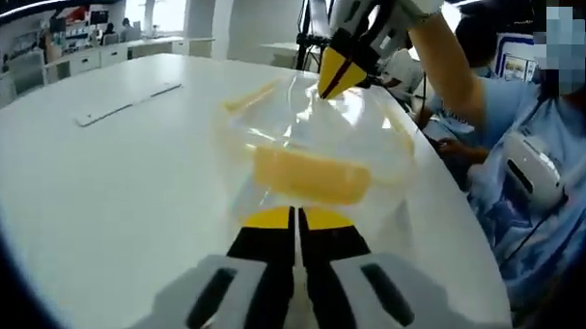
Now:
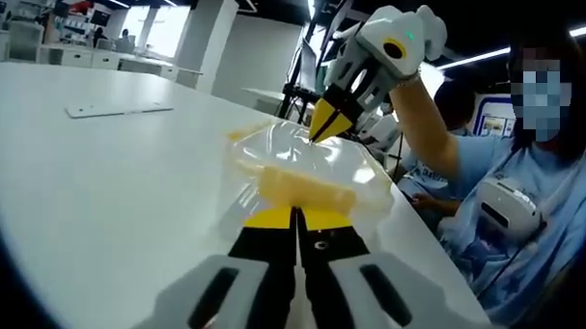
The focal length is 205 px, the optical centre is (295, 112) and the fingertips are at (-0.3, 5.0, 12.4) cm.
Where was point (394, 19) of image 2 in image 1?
out of view
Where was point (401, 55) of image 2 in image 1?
out of view
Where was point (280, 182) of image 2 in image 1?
[278, 165]
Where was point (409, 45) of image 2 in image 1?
out of view
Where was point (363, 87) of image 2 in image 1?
[376, 28]
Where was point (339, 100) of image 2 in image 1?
[349, 47]
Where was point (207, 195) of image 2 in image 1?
[217, 176]
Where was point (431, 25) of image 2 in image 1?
out of view
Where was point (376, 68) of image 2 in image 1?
[391, 5]
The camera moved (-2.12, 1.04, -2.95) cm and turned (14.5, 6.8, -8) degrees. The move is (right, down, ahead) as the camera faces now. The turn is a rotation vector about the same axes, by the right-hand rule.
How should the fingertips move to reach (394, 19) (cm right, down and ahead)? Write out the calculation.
In image 1: out of view, so can't triangulate
Estimated depth ~ 16.9 cm
Right of the camera ~ 9.8 cm
Down from the camera ~ -9.1 cm
Offset = (right, down, depth) - fingertips = (9.8, -9.1, 16.9) - (-0.3, 5.0, 12.4) = (10.1, -14.1, 4.5) cm
Is that point where the fingertips would close? no
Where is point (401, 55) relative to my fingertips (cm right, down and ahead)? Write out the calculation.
In image 1: out of view, so can't triangulate
Estimated depth ~ 18.4 cm
Right of the camera ~ 10.9 cm
Down from the camera ~ -5.8 cm
Offset = (right, down, depth) - fingertips = (10.9, -5.8, 18.4) - (-0.3, 5.0, 12.4) = (11.2, -10.8, 6.0) cm
Is that point where the fingertips would close? no
